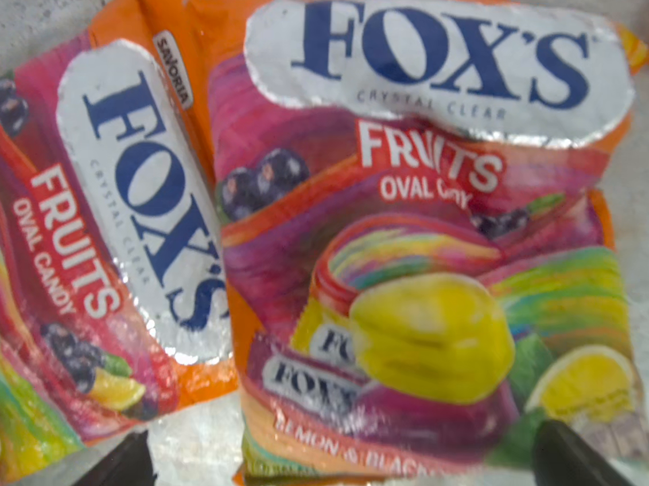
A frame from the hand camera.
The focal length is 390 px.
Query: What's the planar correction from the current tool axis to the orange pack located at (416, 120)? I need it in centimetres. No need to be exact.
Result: right by 2 cm, then up by 7 cm
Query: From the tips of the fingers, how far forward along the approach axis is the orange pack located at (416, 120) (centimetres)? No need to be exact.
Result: 4 cm
